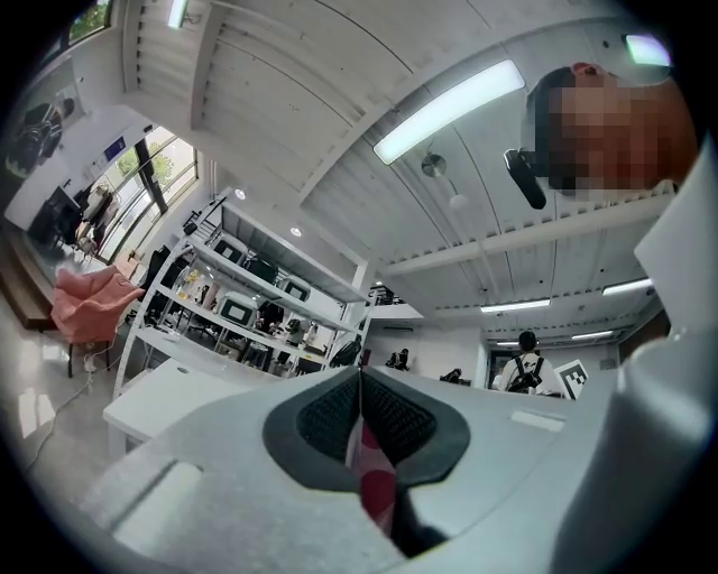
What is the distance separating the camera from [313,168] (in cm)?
185.4

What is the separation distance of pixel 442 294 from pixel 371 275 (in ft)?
5.896

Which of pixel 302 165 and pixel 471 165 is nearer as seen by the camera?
pixel 471 165

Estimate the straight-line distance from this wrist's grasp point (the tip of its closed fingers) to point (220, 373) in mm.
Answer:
1498

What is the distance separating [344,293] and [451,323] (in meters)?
3.921

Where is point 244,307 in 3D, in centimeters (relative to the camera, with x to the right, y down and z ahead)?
(-96.2, 20.3, 126.0)

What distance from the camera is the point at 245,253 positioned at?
55.44 inches

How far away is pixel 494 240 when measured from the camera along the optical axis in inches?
72.06

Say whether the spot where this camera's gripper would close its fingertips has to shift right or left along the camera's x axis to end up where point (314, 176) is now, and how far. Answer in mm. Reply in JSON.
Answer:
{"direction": "left", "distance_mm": 512}

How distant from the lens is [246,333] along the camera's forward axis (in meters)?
1.157

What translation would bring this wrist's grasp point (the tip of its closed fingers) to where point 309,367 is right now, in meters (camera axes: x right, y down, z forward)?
(-0.829, 1.336, 2.477)

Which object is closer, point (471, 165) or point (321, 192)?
point (471, 165)

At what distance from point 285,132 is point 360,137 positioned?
89.4 centimetres

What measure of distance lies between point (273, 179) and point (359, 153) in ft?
4.293

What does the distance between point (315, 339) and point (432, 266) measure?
394.0 cm

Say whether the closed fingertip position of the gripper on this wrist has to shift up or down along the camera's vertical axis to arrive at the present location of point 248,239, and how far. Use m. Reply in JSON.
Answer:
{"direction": "up", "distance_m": 0.546}

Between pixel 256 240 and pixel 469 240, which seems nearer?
pixel 256 240

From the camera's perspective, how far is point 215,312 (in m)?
1.126

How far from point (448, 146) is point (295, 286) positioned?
6.695 ft

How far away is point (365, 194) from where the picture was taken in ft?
6.640

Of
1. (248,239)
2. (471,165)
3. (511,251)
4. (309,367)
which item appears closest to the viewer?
(471,165)

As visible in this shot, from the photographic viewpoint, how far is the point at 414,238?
2.432 metres

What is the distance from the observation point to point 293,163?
1826mm

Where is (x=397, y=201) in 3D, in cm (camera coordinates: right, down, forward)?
(49.0, -103.7, 196.9)

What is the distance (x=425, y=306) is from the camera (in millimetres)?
4060

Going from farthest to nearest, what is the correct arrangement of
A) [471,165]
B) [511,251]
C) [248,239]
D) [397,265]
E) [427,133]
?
1. [397,265]
2. [511,251]
3. [248,239]
4. [471,165]
5. [427,133]

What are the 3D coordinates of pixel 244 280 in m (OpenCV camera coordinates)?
(-1.176, -0.030, 1.548)
